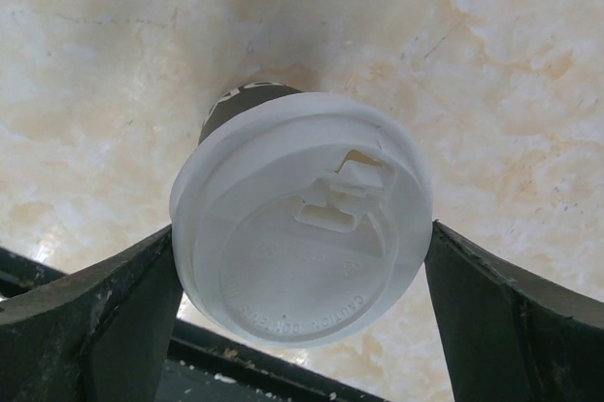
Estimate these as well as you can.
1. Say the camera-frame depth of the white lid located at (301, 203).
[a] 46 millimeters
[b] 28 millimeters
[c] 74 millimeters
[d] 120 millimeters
d
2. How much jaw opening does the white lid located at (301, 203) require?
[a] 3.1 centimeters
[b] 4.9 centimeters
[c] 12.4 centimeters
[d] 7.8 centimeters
d
